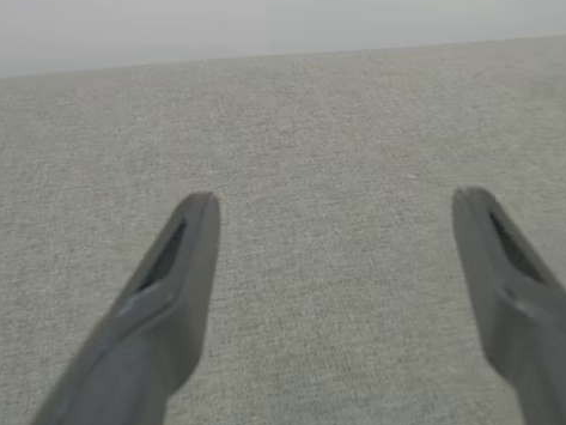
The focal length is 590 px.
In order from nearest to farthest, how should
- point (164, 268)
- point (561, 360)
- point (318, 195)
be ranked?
point (561, 360) → point (164, 268) → point (318, 195)

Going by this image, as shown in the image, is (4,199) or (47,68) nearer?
(4,199)

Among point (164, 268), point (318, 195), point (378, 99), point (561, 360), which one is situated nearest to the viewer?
point (561, 360)

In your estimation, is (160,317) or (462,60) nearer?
(160,317)

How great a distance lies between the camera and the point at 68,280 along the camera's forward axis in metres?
0.258

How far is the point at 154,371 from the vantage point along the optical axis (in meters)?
0.082

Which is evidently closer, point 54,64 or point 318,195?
point 318,195

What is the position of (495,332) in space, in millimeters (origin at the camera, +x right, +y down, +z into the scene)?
(30, 17, 84)

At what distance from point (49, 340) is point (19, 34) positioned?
395mm

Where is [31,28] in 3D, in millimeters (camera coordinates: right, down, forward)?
(-228, -167, 536)

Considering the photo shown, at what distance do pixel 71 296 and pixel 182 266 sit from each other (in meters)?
0.177

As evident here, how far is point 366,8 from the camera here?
58.0 cm

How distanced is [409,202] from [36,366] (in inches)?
6.54

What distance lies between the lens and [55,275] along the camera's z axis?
0.856ft

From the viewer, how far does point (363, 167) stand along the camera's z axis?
30.3 cm

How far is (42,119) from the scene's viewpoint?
36.3 centimetres

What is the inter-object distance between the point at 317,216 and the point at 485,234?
0.616 feet

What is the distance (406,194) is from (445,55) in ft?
0.571

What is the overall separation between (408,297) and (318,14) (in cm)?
40.9

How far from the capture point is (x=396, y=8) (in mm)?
586

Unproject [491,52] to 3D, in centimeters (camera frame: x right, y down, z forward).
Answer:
(15.4, -11.8, 41.6)

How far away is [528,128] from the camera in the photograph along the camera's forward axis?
32.3 cm

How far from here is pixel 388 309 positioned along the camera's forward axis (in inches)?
9.31
